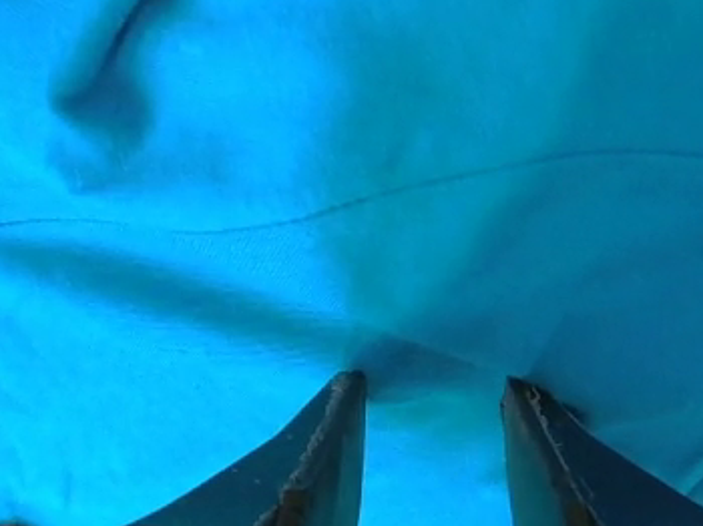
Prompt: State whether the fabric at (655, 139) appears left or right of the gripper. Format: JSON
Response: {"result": "right"}

